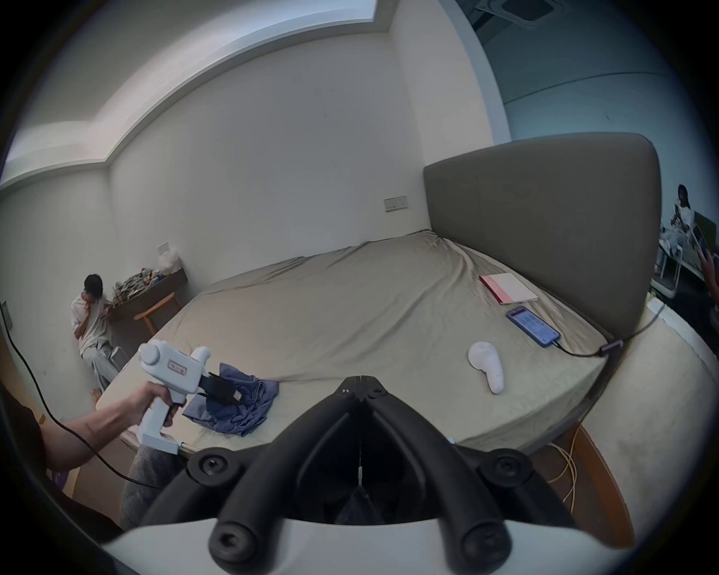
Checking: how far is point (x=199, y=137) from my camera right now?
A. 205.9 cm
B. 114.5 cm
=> B
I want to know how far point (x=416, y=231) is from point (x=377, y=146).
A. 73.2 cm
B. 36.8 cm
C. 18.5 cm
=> A
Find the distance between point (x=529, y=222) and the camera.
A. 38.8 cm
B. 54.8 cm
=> B
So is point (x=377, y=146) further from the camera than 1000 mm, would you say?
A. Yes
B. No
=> A
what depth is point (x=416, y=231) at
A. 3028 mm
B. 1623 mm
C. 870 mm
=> B
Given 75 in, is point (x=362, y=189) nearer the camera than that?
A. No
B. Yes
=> B
